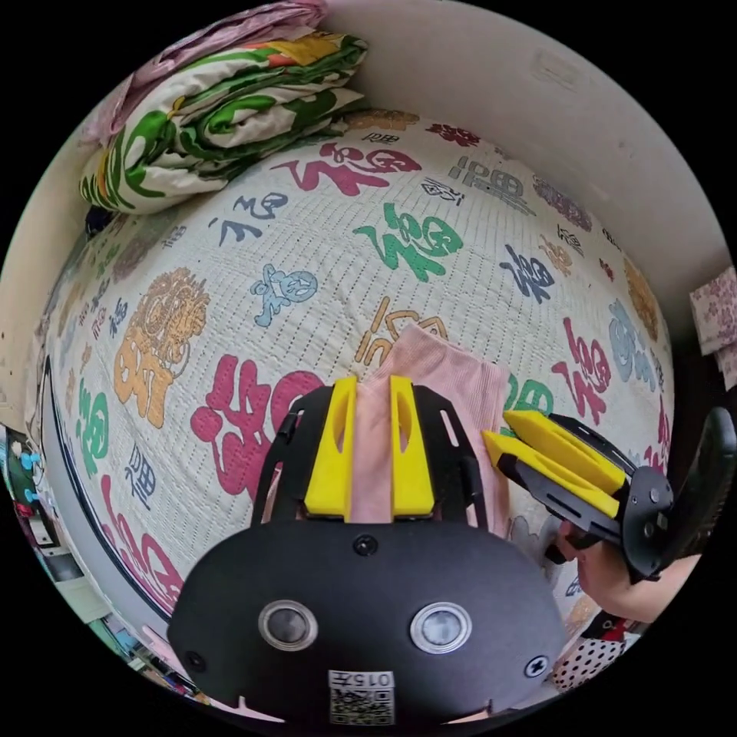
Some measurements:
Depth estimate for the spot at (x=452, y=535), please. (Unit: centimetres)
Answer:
4.7
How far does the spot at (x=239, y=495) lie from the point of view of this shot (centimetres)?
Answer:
11.7
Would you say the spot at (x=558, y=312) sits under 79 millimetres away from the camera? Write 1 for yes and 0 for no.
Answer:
0
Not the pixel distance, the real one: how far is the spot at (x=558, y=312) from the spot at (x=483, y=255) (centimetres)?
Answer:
9.9
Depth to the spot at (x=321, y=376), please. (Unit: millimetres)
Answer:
140
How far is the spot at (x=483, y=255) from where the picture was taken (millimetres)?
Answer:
175
